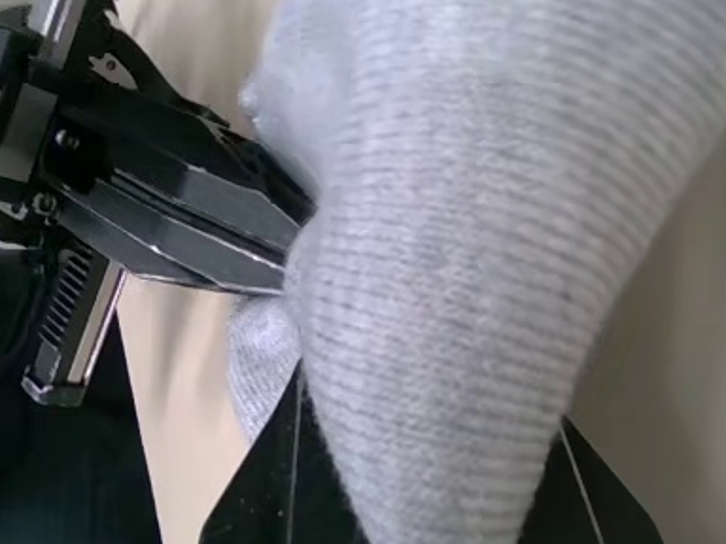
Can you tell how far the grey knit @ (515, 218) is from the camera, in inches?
2.1 in
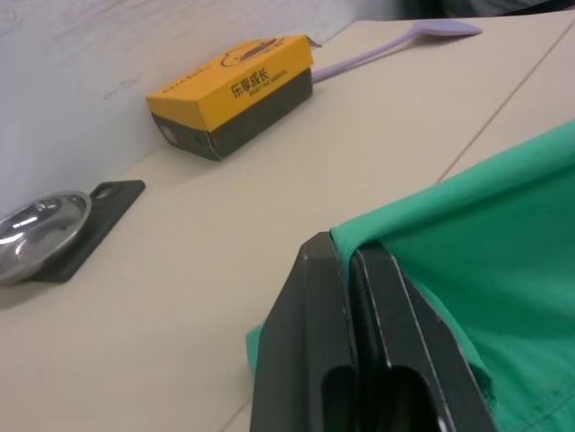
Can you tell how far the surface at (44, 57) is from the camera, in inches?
18.8 in
